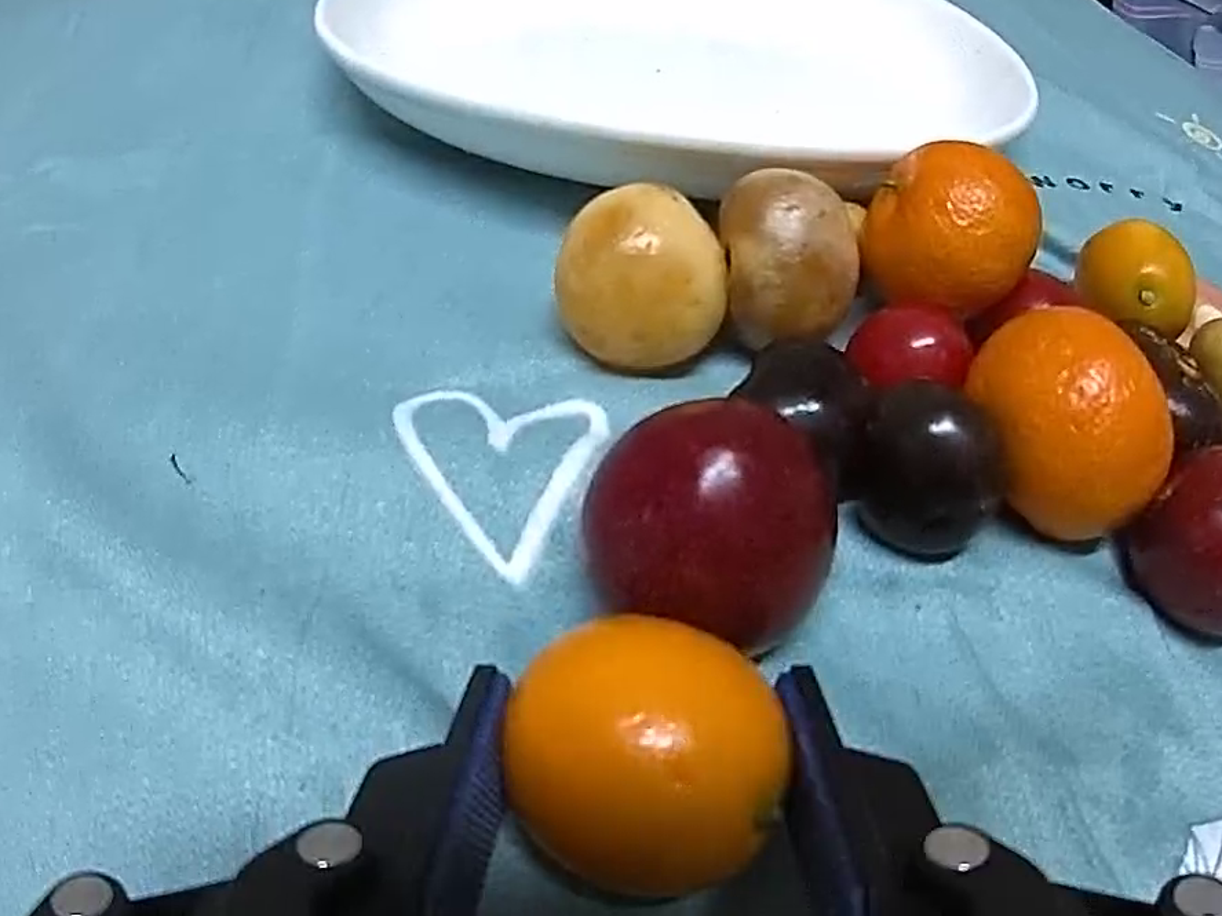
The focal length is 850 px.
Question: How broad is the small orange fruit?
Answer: around 3.6 cm

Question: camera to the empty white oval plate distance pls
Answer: around 29.5 cm

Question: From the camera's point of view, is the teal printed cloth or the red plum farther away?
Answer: the teal printed cloth

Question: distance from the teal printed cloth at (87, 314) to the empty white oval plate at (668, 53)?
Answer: around 22.6 cm

